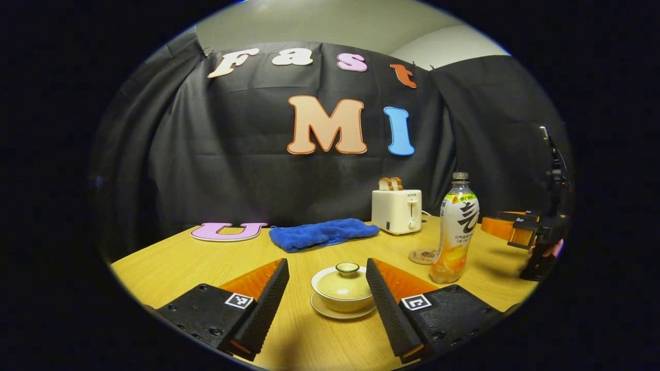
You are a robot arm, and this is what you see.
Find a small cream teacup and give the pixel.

(343, 289)

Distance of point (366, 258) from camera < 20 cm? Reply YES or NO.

NO.

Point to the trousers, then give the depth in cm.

Trousers not visible.

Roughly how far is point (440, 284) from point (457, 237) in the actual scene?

9.9 cm.

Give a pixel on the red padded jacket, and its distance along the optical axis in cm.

No red padded jacket in view.

